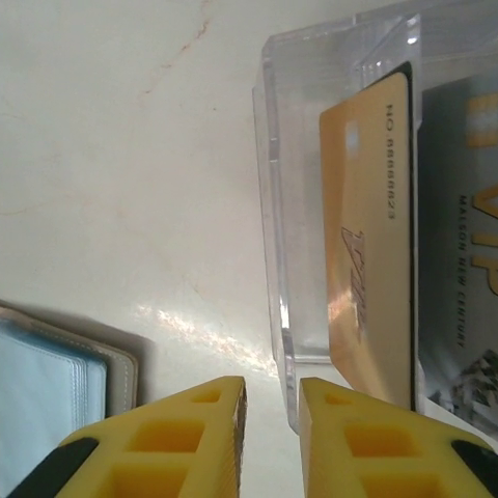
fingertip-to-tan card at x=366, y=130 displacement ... Right 21 mm, up 55 mm and forward 26 mm.
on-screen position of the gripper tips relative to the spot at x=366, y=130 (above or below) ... Below.
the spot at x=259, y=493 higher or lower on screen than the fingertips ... Lower.
